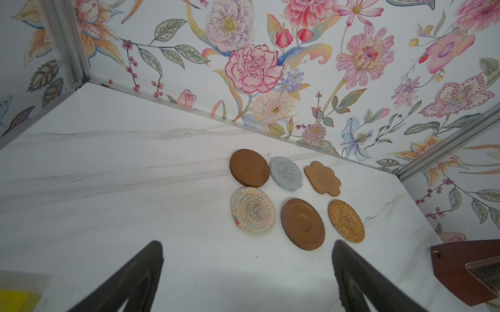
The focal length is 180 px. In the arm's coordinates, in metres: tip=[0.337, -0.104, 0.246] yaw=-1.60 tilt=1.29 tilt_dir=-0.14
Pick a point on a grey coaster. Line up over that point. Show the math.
Grey coaster: at (285, 171)
Where the gripper would land: (190, 308)
Offset right in the picture ~ 0.195 m
Offset up in the picture ~ 0.283 m
Picture right, in the arm's axes = (cos(yaw), sin(yaw)) = (cos(-1.60), sin(-1.60)) = (-0.029, -1.000)
Picture up, in the arm's axes = (-sin(yaw), cos(yaw)) = (1.000, -0.029)
Move = offset right * picture right + offset up * picture up = 0.195 * (-0.029, -1.000) + 0.283 * (1.000, -0.029) = (0.277, -0.203) m
Target = tip + move = (0.337, -0.104) + (0.277, -0.203) = (0.614, -0.307) m
Distance to move = sqrt(0.277**2 + (-0.203)**2) = 0.343 m
Lined up to begin with (within 0.02 m)? 0.343 >= 0.02, so no
